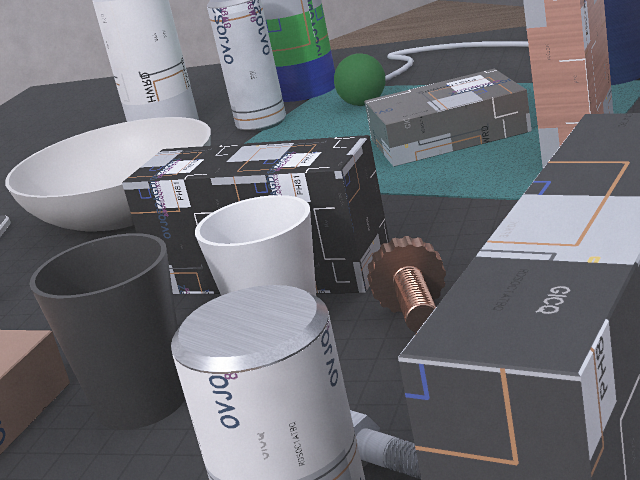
Q1. The bowl seen at <97, 170> — depth (millimetres)?
A1. roughly 976 mm

Q2. Find the depth of the cup seen at <115, 325>. Report lengths in millimetres.
A2. roughly 561 mm

Q3. Estimate depth: the box seen at <448, 116>. Report lengths in millimetres.
A3. roughly 883 mm

Q4. Estimate the distance from the camera to the spot at pixel <250, 469>. Report lengths in millimetres.
A4. roughly 419 mm

Q5. What's the distance to the spot at pixel <378, 66> from the camera position (millimetres)?
A5. roughly 1044 mm

Q6. Need to know the nearer one: the spot at pixel <378, 265> or the spot at pixel <522, 445>.
A6. the spot at pixel <522, 445>

